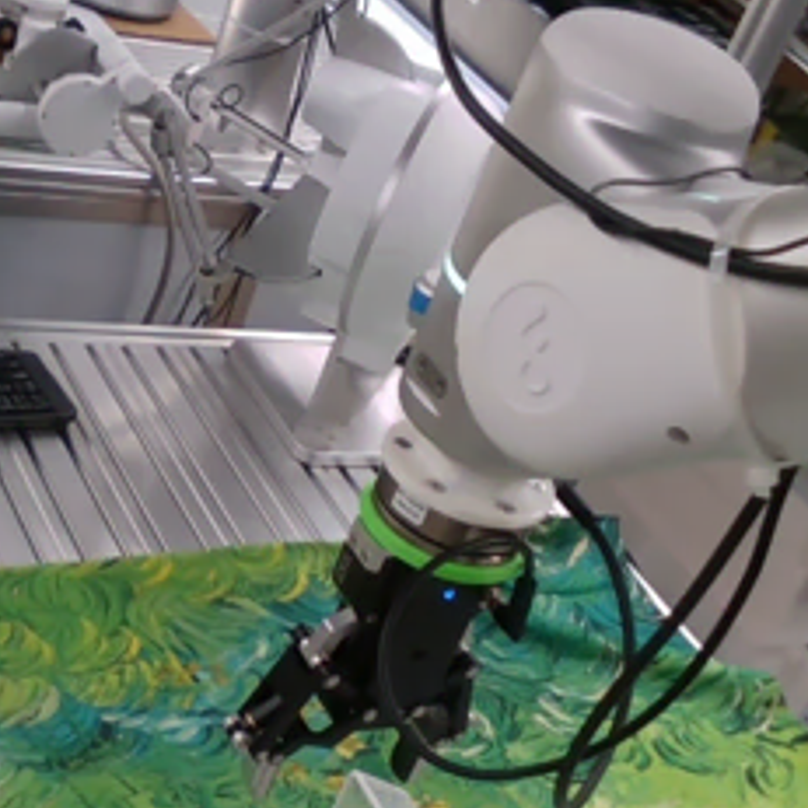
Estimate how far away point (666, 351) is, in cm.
51.7
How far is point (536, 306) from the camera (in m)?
0.552
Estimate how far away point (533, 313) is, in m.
0.554
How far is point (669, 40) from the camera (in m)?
0.629
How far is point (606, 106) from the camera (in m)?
0.640
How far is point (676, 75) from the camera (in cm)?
63.2
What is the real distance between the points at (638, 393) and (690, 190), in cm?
11.4
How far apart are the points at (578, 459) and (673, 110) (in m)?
0.165
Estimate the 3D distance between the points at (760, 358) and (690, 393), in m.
0.028
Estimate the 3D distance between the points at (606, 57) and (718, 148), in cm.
6.4
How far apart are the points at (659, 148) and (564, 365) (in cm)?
12.7
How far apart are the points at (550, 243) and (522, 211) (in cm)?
14.6
